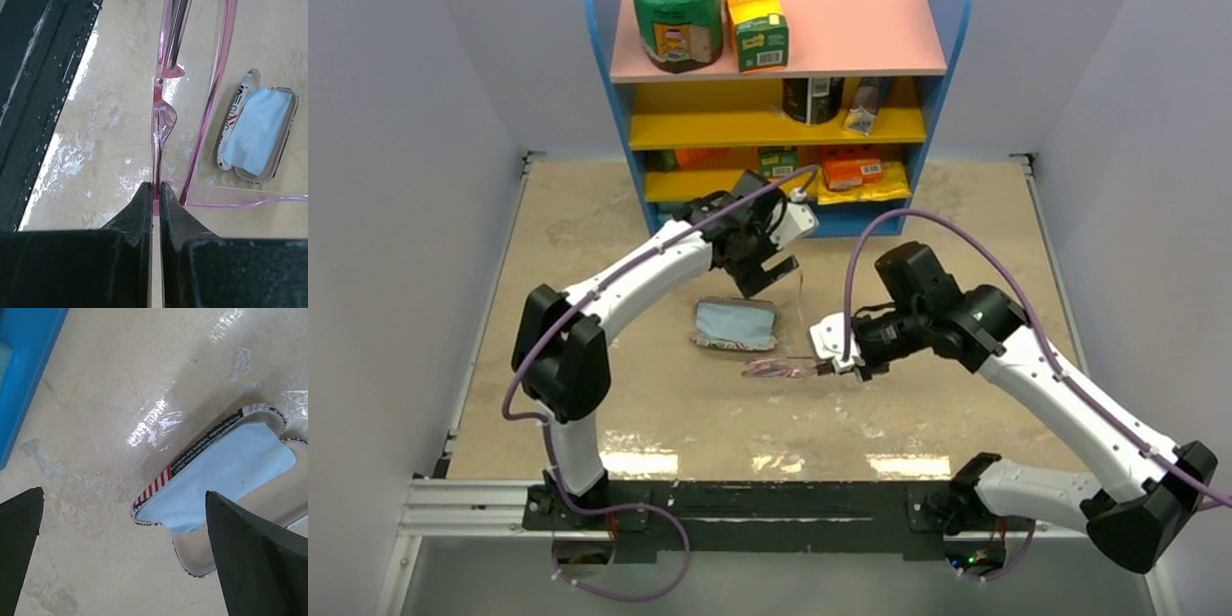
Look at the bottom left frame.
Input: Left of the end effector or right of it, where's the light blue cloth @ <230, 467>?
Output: Right.
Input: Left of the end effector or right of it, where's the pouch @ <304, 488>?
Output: Right.
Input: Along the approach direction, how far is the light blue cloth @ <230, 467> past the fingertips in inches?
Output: About 2.4 inches.
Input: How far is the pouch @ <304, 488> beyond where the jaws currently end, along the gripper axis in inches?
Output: About 1.5 inches.
